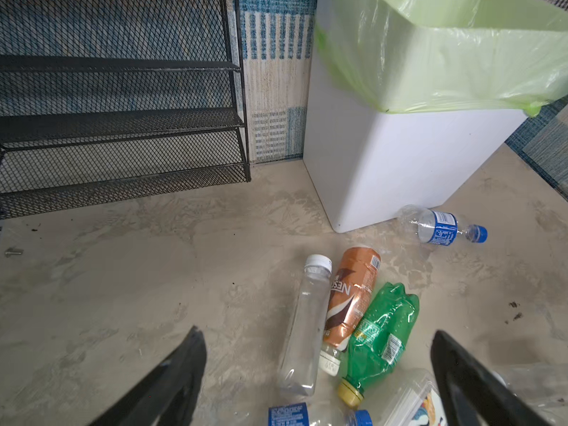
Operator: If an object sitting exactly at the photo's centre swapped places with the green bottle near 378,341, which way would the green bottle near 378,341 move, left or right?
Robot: left
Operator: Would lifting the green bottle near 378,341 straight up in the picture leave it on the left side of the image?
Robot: no
